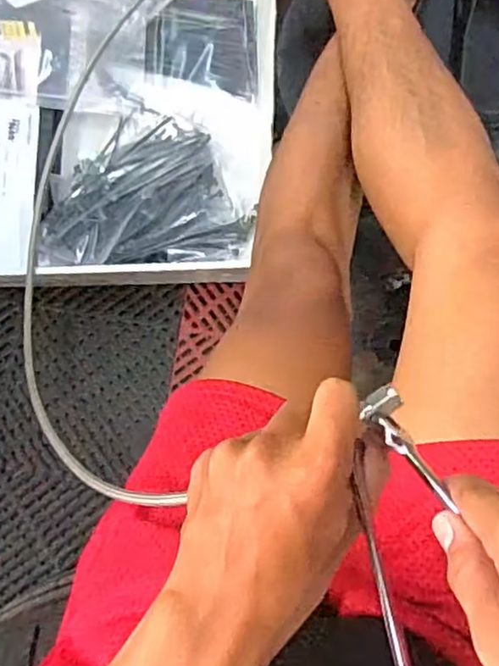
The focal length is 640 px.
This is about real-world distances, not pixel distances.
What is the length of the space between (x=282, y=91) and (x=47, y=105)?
289mm

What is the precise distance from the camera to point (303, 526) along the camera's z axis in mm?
258

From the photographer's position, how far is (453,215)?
47.6 centimetres

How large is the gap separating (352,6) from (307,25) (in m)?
0.19

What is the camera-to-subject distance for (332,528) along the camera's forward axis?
0.27m

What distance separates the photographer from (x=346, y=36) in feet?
1.97

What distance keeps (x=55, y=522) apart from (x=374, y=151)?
568 millimetres

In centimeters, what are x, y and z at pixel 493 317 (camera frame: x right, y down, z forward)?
(17.0, -1.2, 44.8)

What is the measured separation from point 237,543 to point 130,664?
70 millimetres

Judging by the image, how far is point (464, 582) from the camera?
0.25 metres

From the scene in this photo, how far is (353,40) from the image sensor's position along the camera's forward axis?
0.59 meters

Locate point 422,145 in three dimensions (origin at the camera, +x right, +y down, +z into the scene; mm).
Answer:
(139, -153, 509)

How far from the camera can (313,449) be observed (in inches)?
10.22

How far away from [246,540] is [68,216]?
561mm

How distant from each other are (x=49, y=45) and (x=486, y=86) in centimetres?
53.5

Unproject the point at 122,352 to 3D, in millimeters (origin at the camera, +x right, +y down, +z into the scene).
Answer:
(-156, 22, 778)

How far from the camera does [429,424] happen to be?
46.1 cm

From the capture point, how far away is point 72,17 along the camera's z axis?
0.76 meters
